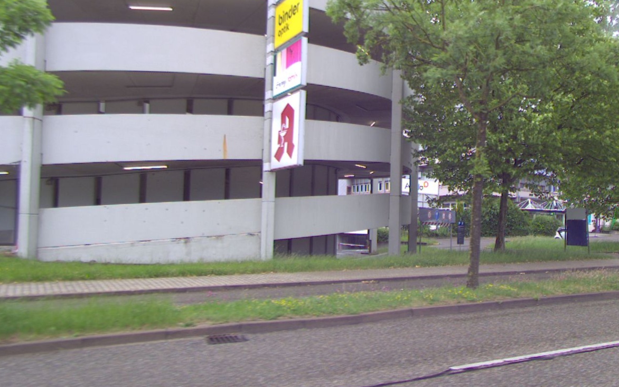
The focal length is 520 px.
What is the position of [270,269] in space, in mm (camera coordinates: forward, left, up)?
(16204, 1140, -2247)

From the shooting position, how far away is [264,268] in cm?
1657

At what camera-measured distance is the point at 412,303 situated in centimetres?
902

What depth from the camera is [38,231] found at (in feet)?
58.9

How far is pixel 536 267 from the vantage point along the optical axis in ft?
58.7

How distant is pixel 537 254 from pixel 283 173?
12130 mm

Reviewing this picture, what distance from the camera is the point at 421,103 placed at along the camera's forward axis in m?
26.3

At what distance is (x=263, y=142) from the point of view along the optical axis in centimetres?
1937

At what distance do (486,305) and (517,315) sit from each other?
1.04 metres

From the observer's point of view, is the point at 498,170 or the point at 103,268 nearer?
the point at 103,268

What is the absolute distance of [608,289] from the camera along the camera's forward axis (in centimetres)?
1089

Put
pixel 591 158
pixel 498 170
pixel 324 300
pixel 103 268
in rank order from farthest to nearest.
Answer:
pixel 498 170 > pixel 591 158 > pixel 103 268 > pixel 324 300

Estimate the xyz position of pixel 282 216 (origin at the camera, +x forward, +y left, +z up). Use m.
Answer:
(19.95, 0.97, -0.83)

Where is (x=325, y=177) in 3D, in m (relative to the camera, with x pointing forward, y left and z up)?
(28.21, -0.89, 0.82)

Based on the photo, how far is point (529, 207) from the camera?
62.3 meters

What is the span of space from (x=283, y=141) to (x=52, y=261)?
24.5ft

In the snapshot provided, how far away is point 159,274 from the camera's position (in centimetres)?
1486

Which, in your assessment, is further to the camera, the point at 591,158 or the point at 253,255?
the point at 591,158

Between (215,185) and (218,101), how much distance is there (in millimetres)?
3499

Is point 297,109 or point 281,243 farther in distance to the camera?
point 281,243

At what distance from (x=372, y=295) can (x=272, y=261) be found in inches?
307

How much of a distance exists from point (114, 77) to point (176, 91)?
287 centimetres

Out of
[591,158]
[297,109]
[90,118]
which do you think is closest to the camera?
[297,109]
